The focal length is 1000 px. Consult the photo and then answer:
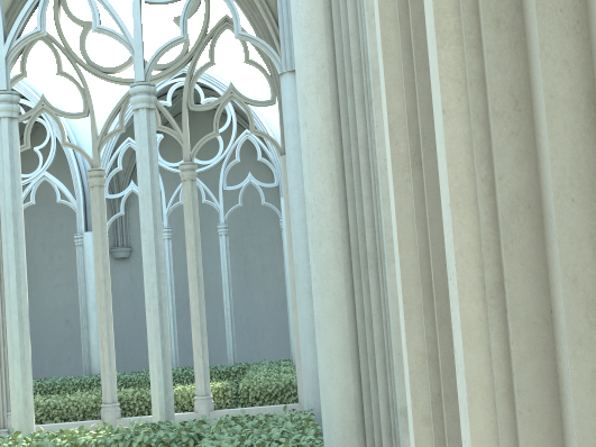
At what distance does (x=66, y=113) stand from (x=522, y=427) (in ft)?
45.5

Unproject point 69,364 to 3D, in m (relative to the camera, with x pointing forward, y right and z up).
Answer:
(26.27, -6.00, -3.70)

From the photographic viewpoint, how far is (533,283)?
0.87 meters

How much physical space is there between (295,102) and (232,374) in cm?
1254

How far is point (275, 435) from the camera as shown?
681cm

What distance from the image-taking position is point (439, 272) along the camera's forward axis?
129 cm

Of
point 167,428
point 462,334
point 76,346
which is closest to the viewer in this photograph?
point 462,334

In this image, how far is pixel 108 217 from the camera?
26.7 m

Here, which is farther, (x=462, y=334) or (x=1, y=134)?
(x=1, y=134)

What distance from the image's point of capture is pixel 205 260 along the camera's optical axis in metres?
26.6

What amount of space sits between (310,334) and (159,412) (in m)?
1.56

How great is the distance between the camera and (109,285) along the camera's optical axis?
45.7 ft

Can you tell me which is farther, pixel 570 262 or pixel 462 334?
pixel 462 334

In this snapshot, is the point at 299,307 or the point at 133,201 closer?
the point at 299,307

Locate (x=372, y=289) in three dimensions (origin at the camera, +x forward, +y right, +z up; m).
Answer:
(4.51, 0.34, -0.30)

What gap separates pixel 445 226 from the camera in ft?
3.11

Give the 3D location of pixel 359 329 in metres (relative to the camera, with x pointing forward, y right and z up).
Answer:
(4.59, 0.29, -0.49)

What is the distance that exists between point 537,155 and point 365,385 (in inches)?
148

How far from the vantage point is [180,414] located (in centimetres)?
1369

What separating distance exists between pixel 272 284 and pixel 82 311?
597cm

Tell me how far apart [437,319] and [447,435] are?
0.49 feet

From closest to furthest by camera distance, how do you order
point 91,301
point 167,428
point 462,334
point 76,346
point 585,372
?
1. point 585,372
2. point 462,334
3. point 167,428
4. point 91,301
5. point 76,346

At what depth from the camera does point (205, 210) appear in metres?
26.7
